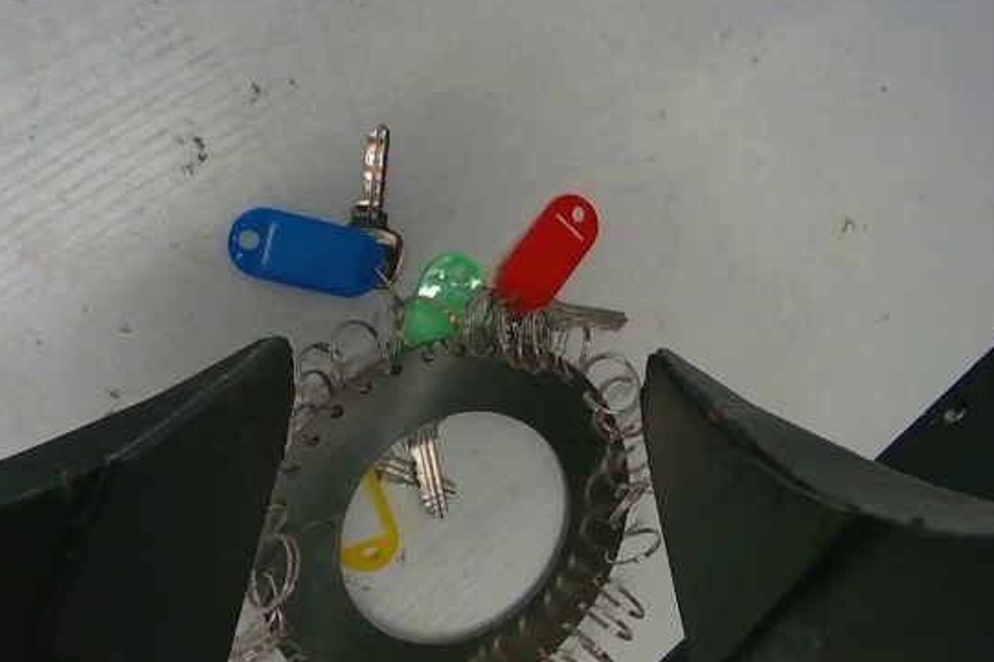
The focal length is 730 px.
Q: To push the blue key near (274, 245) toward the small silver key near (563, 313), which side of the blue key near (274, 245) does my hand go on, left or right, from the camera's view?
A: Left.
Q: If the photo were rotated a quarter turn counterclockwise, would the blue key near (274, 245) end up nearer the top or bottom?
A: Bottom.
